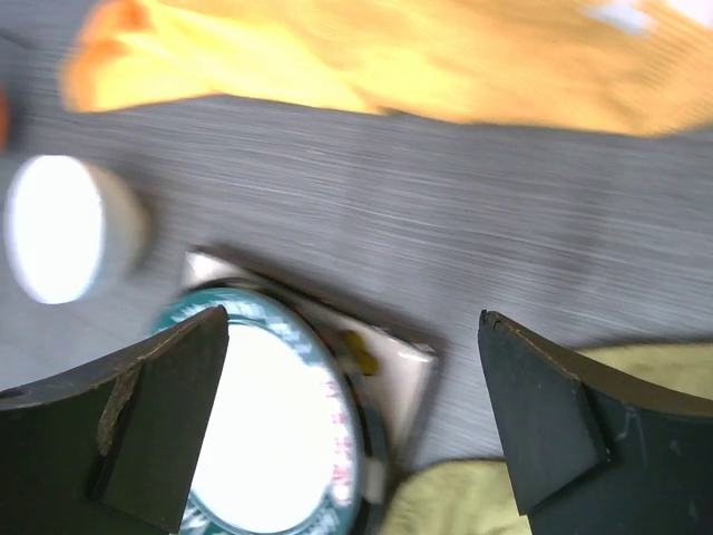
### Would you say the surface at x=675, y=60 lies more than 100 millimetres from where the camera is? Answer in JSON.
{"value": true}

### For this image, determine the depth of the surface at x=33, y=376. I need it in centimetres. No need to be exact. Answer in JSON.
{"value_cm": 48}

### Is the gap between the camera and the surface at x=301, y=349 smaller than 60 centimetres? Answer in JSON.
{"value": true}

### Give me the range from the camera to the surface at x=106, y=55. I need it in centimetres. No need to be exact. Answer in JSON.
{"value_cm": 38}

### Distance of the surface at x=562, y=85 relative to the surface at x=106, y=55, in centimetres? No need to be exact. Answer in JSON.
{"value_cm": 38}

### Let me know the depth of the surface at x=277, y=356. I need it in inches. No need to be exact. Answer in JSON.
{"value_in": 11}

